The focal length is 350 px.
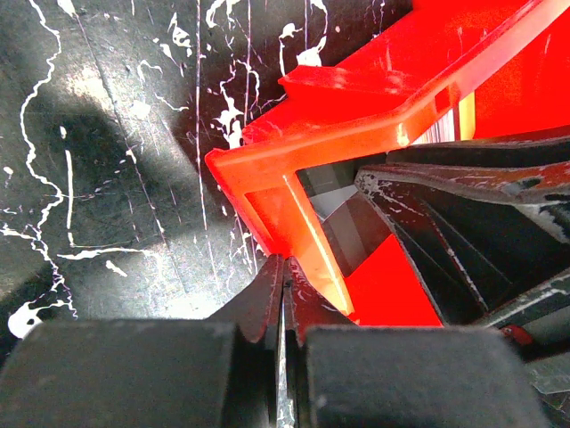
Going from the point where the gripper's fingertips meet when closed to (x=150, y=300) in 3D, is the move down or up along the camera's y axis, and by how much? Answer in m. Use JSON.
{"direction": "down", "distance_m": 0.019}

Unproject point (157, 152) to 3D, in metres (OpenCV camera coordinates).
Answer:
(-0.050, -0.025, 0.135)

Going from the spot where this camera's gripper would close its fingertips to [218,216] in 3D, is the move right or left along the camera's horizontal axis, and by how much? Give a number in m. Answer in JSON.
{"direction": "left", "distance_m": 0.030}

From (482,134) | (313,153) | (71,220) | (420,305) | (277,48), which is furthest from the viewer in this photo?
(482,134)

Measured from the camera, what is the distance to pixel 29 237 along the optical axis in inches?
4.74

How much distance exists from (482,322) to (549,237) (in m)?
0.039

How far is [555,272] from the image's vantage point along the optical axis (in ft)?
0.310

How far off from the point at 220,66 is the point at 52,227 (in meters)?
0.087

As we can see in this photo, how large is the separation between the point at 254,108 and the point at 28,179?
3.50 inches

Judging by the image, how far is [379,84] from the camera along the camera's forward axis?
0.382 feet

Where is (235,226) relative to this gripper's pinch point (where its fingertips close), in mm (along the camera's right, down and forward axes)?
(-23, -15, 21)

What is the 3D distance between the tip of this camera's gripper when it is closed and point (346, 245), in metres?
0.050

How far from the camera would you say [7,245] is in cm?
11.7

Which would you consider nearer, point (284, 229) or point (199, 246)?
point (284, 229)

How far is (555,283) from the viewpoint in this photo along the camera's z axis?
0.088 m

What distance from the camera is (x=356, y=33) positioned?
0.170 metres

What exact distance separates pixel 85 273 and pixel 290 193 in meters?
0.087

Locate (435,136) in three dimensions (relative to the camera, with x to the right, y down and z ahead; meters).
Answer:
(0.084, -0.046, 0.196)

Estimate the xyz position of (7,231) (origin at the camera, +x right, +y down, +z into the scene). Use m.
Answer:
(-0.094, 0.005, 0.116)

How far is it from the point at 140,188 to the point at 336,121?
0.080 metres

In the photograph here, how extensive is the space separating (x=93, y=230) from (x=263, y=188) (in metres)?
0.068

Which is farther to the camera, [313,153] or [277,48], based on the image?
[277,48]

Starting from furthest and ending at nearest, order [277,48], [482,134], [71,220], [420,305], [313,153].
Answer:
[482,134] → [420,305] → [277,48] → [71,220] → [313,153]

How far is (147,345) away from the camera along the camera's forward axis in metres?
0.032

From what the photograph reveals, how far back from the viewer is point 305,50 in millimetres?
157

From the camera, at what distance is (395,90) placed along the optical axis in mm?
108

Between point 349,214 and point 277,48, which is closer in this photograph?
point 277,48
